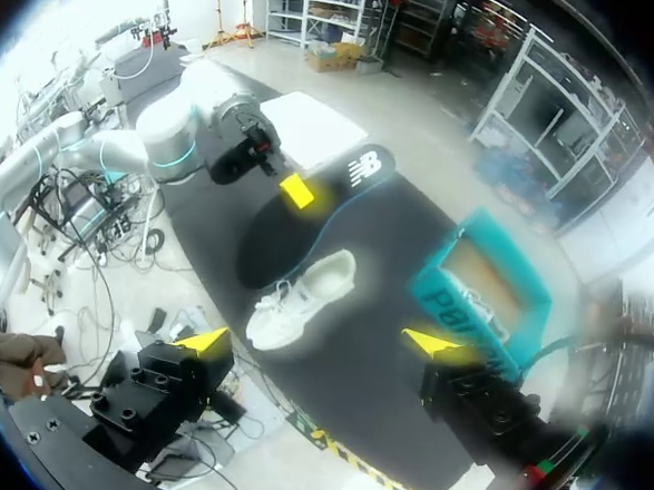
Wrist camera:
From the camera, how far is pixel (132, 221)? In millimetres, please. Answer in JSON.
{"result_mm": 1360}
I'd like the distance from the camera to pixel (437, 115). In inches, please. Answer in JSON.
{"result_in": 97.5}
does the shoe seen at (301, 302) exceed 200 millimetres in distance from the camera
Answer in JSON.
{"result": true}
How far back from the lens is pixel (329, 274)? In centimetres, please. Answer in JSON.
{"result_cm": 53.0}
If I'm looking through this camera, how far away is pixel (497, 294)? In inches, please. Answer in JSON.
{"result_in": 23.6}
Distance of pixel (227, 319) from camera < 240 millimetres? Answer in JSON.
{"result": false}
